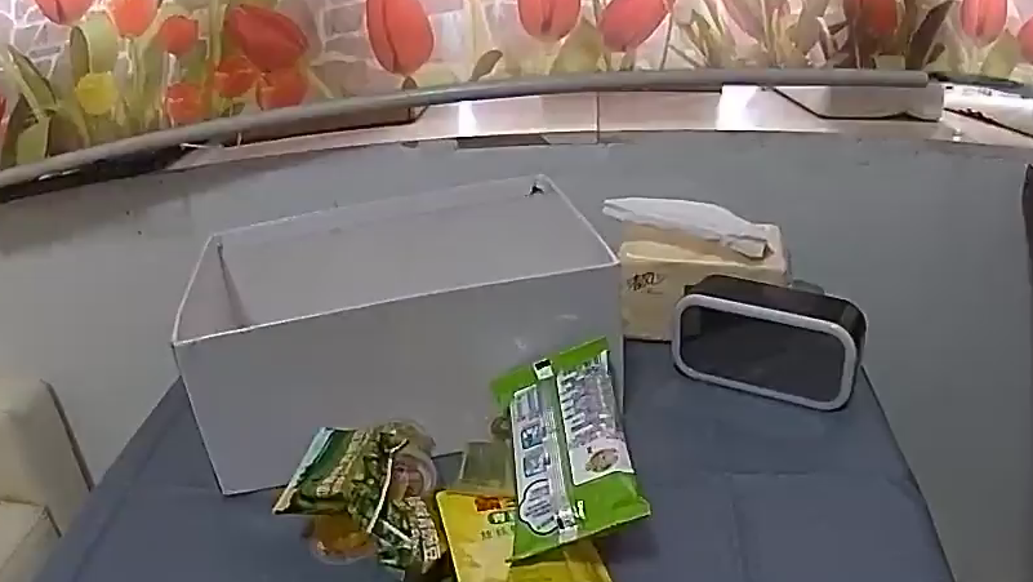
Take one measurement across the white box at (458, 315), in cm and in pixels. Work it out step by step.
Real span ≈ 27.9 cm
Endpoints: (181, 372), (617, 283)
Span in pixels = √((617 - 181)² + (372 - 283)²) = 445 px
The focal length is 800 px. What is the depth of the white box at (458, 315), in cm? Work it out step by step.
Depth = focal length · real span / span in pixels = 800 · 27.9 / 445 = 50.2 cm
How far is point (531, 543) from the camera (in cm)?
41.6
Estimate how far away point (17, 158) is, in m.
0.726
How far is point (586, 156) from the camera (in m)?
0.753
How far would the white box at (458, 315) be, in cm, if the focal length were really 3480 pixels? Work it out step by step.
Depth = focal length · real span / span in pixels = 3480 · 27.9 / 445 = 218.2 cm
